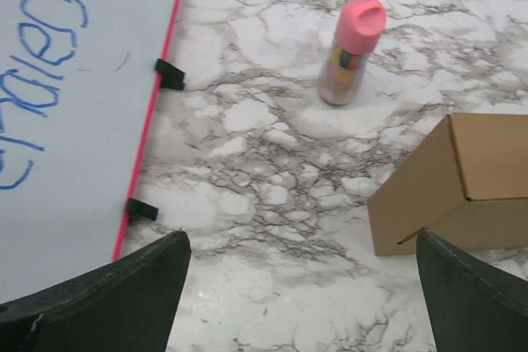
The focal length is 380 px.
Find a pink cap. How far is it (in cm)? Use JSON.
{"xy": [362, 21], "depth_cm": 33.3}
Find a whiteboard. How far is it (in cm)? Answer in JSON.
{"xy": [56, 39], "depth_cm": 31.1}
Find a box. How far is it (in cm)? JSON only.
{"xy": [512, 181], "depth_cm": 23.3}
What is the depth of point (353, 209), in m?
0.408
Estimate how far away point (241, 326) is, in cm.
35.1
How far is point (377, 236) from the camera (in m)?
0.385
